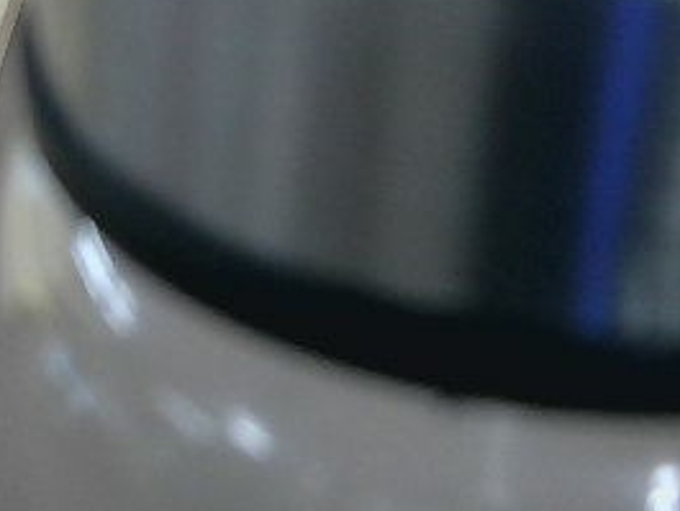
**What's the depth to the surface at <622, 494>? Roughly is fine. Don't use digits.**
eleven inches

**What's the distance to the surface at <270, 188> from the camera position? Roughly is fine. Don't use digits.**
twelve inches

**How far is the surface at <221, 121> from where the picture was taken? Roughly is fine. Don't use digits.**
twelve inches

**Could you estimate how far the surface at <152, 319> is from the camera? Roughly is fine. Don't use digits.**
twelve inches

